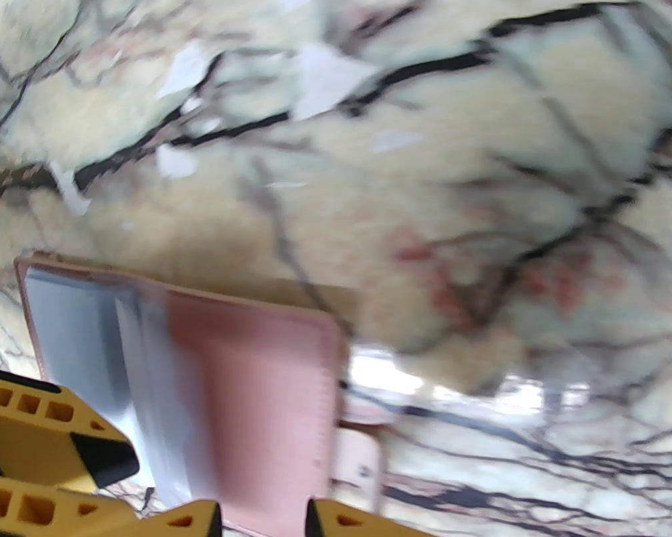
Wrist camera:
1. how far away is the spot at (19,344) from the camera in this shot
197mm
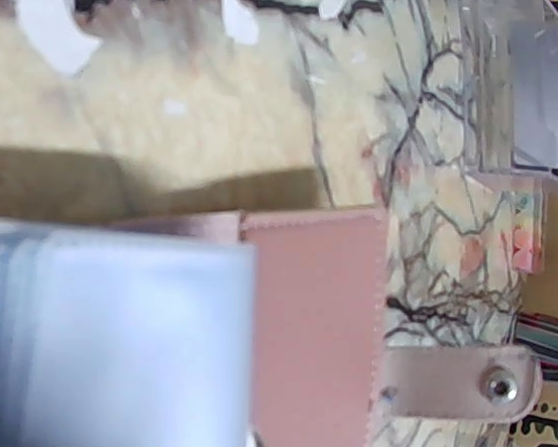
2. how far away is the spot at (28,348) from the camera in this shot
75mm
